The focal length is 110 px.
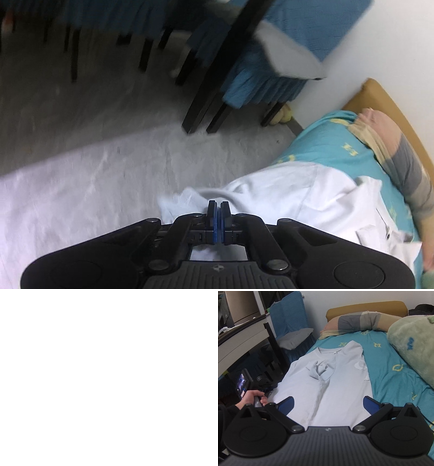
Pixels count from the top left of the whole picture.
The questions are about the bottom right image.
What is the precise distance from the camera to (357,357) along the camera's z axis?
42.2 cm

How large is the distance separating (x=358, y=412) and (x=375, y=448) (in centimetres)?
22.5

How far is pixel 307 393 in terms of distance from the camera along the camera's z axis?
1.186 feet

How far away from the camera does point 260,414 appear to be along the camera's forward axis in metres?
0.077

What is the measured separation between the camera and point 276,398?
15.40 inches

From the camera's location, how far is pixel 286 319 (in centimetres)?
113.5

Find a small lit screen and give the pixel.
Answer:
(241,381)

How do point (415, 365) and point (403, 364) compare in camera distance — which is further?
point (403, 364)

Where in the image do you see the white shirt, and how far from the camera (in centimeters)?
(327, 385), 36.0 centimeters

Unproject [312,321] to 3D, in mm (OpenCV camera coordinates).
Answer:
(-174, -721, 1221)

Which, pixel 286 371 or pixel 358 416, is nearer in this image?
pixel 358 416

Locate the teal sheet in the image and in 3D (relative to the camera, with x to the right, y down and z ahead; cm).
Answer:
(392, 371), at (23.4, -2.0, 32.7)

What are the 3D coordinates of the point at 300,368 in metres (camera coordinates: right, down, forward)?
(-0.118, -0.048, 0.497)

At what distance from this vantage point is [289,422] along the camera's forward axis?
0.063m

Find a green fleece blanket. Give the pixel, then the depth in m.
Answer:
[418, 346], 0.254 m

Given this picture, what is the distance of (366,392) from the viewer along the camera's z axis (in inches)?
11.47

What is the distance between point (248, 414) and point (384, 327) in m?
0.768

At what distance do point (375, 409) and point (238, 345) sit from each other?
80.1cm

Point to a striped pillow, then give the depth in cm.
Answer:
[361,321], 64.2 cm

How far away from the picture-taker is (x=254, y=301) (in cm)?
121.0

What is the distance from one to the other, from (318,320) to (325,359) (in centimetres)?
91.8

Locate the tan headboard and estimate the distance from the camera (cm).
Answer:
(367, 306), 79.5 cm

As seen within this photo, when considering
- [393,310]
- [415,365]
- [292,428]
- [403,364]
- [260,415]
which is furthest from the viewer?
[393,310]
